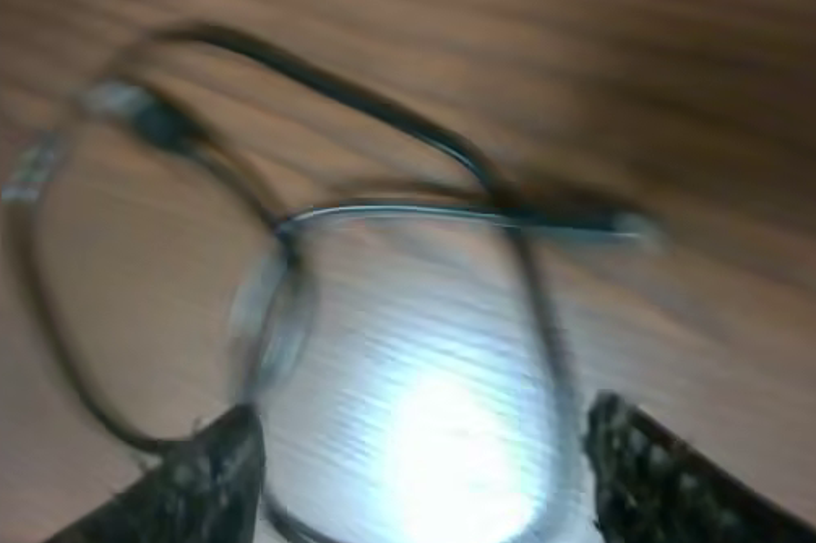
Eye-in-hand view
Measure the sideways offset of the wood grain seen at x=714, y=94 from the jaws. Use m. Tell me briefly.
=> Just about 0.077 m right.
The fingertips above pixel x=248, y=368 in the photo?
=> No.
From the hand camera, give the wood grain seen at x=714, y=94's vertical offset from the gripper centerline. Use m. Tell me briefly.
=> Shift 0.055 m up to line up.
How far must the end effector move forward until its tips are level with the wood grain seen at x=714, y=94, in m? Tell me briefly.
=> 0.068 m.
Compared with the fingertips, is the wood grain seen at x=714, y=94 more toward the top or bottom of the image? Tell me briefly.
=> The wood grain seen at x=714, y=94 is nearer the top of the image than the fingertips.
